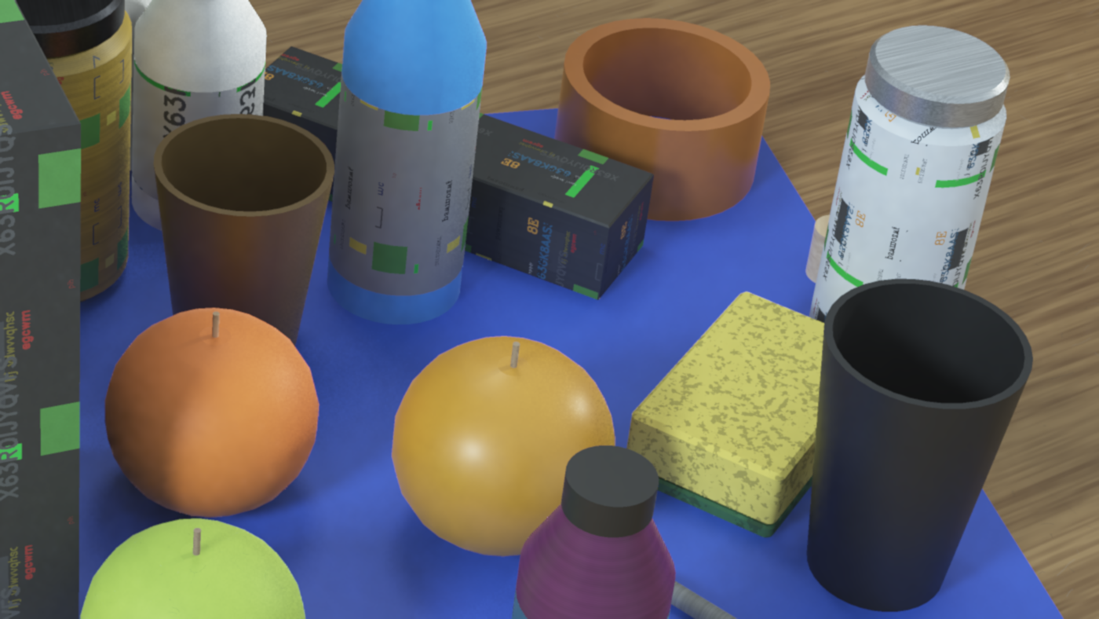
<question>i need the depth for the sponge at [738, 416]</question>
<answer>1.061 metres</answer>
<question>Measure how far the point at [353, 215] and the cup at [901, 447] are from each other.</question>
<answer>0.263 metres</answer>
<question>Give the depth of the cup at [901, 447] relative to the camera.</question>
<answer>0.970 metres</answer>
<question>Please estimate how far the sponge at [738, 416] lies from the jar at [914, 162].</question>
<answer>0.120 metres</answer>
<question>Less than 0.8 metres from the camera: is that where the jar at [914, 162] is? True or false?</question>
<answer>false</answer>
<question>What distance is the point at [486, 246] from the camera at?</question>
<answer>1.175 metres</answer>
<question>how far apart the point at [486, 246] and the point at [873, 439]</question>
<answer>0.257 metres</answer>
